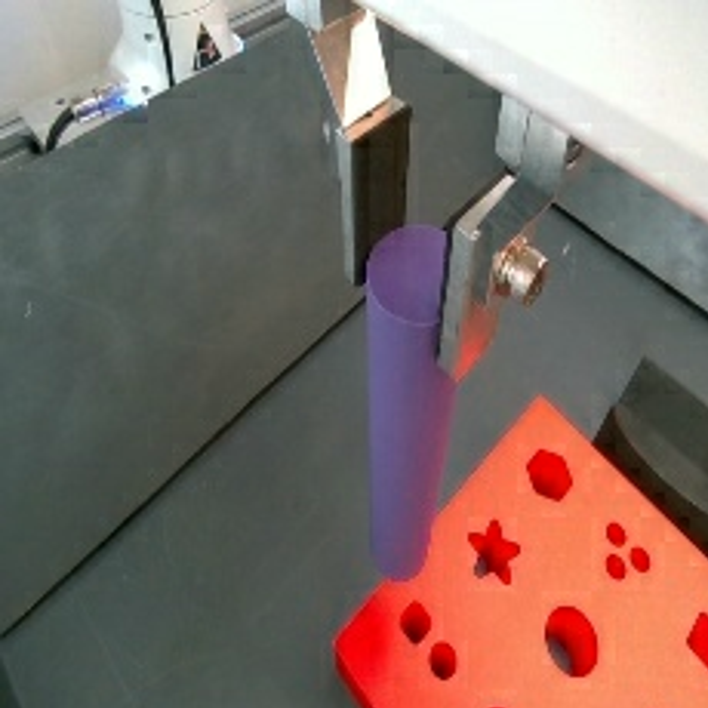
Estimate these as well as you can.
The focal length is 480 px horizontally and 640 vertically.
[request] Who's closer to the camera, the long slim purple cylinder peg or the block? Use a full sentence.
[reply] Weighing the long slim purple cylinder peg against the block for camera distance, the nearer is the long slim purple cylinder peg.
[request] The long slim purple cylinder peg — how wide is it in reality, in cm? Use a full sentence.
[reply] The breadth of the long slim purple cylinder peg is about 3.1 cm.
[request] how long is the long slim purple cylinder peg actually, not in the image
(in cm) Use a full sentence.
[reply] The length of the long slim purple cylinder peg is about 15.8 cm.
